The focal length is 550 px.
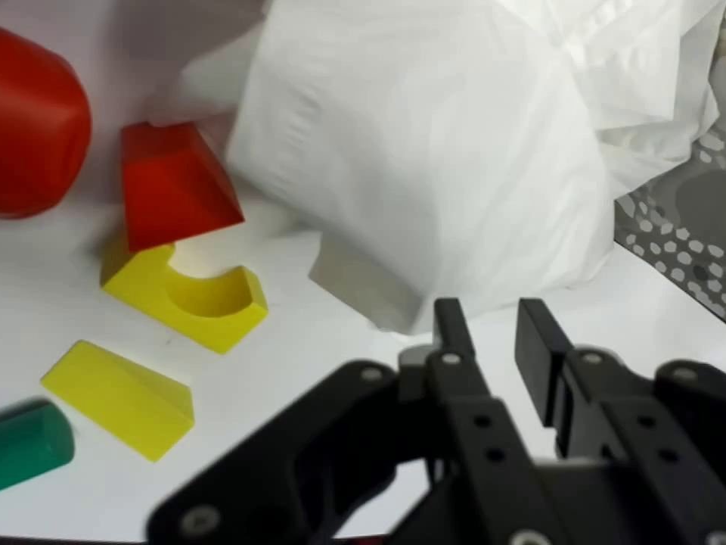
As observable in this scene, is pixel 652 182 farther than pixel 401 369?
Yes

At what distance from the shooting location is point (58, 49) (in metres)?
0.19

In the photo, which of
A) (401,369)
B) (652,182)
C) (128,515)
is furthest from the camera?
(128,515)

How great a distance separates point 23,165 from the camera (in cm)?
16.3

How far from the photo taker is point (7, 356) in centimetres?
23.9

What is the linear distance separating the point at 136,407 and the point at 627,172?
237mm

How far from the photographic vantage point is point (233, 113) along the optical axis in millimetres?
217

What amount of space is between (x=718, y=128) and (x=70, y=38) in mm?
227

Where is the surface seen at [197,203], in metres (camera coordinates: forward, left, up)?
(0.192, 0.056, 0.024)

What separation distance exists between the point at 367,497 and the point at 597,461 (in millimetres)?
48

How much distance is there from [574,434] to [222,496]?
0.08 metres

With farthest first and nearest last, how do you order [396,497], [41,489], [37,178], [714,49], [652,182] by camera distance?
[396,497], [41,489], [652,182], [714,49], [37,178]

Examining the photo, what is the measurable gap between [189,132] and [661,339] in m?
0.38

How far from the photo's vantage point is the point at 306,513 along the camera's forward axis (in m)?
0.09

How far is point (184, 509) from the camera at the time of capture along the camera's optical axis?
0.09m

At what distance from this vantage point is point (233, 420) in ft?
1.00

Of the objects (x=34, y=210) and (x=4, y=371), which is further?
(x=4, y=371)

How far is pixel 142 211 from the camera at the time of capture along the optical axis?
0.19 meters

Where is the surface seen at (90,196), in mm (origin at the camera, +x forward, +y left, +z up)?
(215, 103, 29)

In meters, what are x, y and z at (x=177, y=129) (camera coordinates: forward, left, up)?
(0.198, 0.065, 0.050)

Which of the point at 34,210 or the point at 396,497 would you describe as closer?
the point at 34,210

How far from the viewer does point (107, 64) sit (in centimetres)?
19.4
